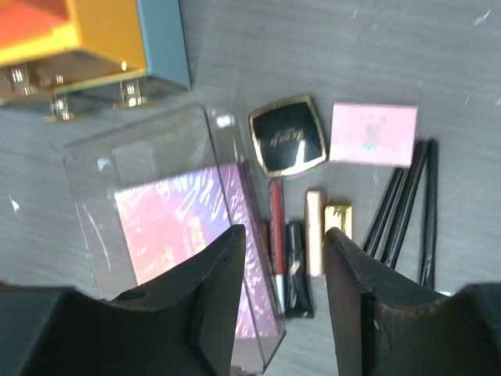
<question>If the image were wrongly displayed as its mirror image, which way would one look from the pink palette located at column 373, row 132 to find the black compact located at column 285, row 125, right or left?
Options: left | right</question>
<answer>right</answer>
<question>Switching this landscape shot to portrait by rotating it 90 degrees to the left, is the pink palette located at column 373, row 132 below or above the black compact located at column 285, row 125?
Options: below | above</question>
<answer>above</answer>
